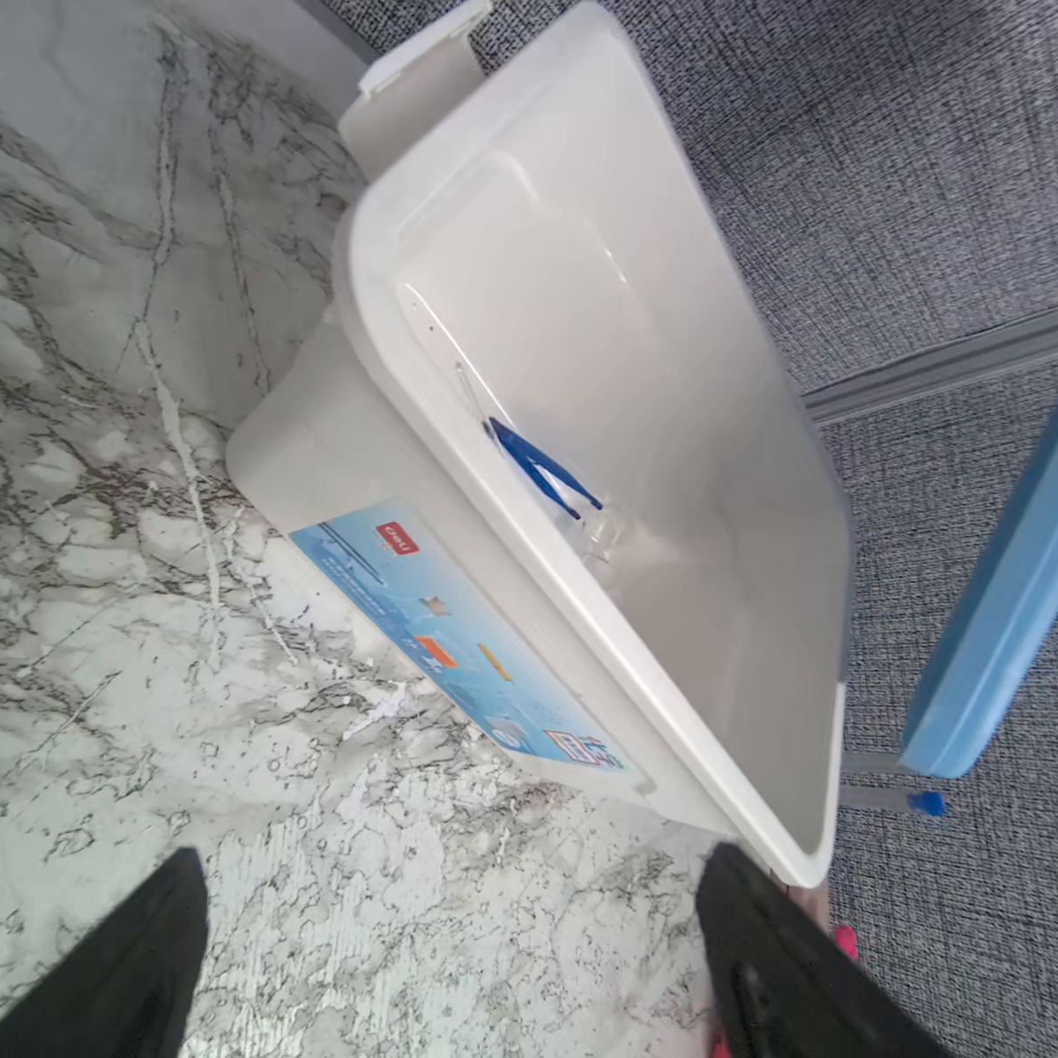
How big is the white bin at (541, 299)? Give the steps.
Physical size: about 30.5 cm
Edges: (358, 102), (696, 824)
Apparent size = sqrt((696 - 358)^2 + (824 - 102)^2) = 797 px
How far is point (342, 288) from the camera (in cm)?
14.6
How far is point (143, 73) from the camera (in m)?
0.294
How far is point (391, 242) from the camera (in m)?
0.154
